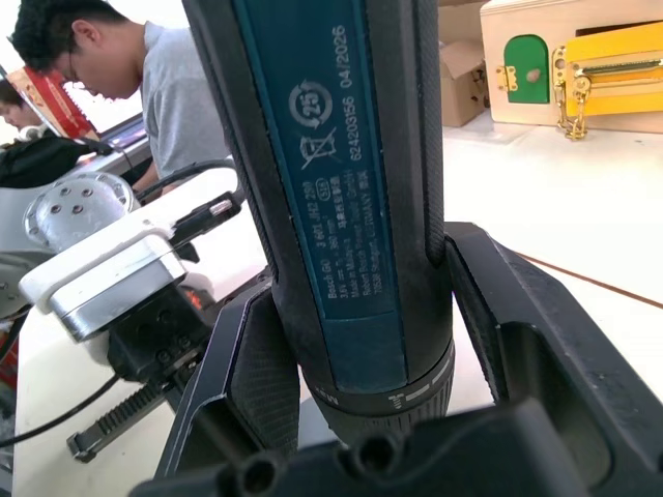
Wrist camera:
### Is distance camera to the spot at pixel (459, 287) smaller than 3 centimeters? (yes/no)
no

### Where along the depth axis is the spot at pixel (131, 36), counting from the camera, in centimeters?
84.4 centimeters

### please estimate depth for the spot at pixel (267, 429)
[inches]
2.7 inches

